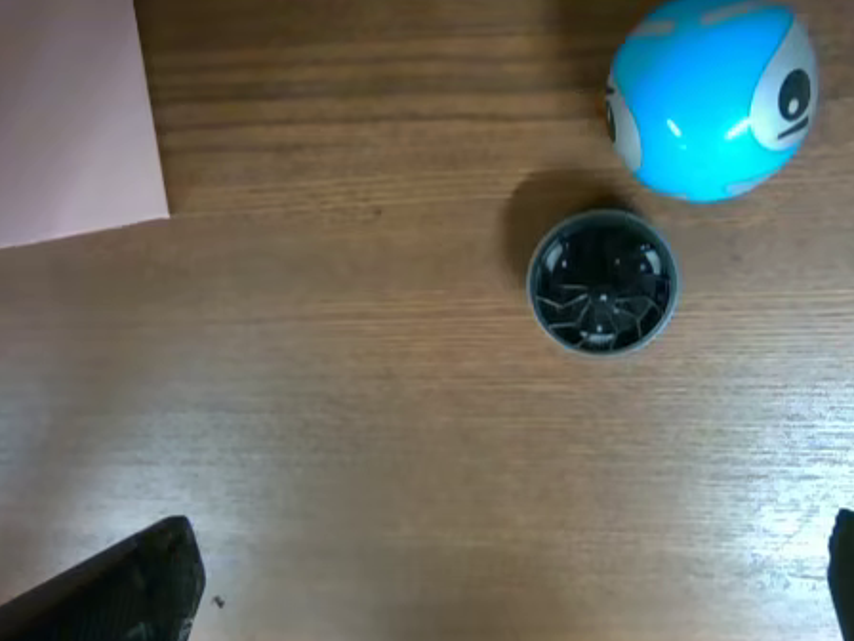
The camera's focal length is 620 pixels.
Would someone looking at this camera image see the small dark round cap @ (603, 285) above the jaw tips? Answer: Yes.
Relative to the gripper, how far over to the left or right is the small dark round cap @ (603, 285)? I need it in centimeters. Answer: Right: 3.5 cm.
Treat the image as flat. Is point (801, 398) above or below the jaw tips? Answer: Above.
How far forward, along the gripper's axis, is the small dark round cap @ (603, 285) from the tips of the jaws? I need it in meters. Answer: ~0.126 m.
